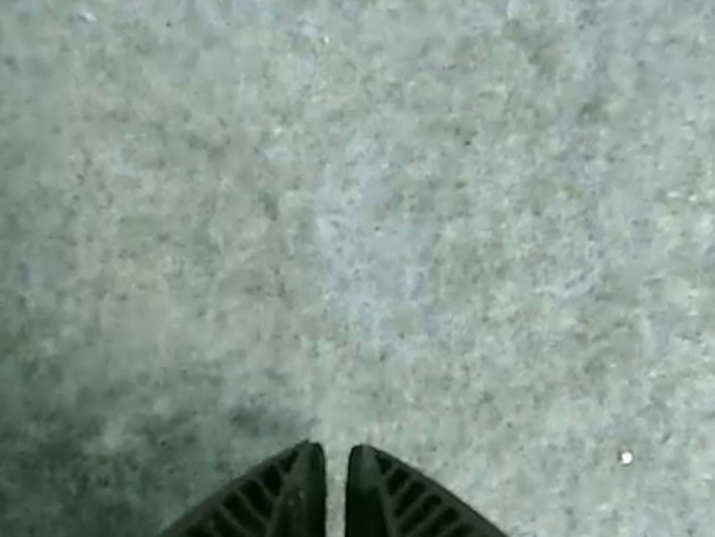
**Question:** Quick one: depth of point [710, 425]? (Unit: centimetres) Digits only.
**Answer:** 14.4

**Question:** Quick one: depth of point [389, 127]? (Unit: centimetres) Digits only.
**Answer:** 15.6

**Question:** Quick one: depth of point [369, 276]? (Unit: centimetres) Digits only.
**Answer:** 14.8

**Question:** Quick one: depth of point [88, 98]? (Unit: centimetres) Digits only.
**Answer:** 15.4

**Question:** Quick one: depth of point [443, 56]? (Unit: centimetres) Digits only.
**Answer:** 16.0

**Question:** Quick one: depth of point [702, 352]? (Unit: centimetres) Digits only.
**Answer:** 14.7

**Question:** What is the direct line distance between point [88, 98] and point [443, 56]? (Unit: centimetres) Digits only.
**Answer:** 7.2

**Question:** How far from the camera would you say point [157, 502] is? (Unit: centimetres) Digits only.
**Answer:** 13.7

